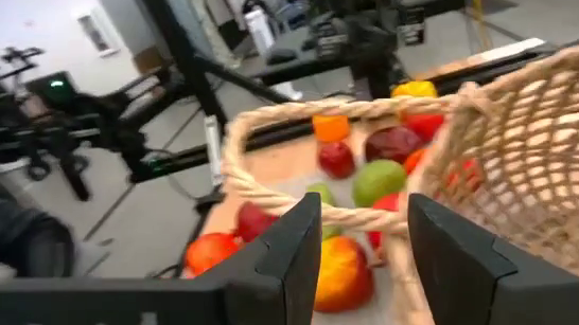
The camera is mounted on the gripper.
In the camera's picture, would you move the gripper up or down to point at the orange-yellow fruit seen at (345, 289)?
down
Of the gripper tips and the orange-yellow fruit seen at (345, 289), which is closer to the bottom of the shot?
The orange-yellow fruit seen at (345, 289)
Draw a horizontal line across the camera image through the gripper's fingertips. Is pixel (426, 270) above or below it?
Below
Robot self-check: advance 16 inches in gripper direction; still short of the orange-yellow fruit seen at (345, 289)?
No
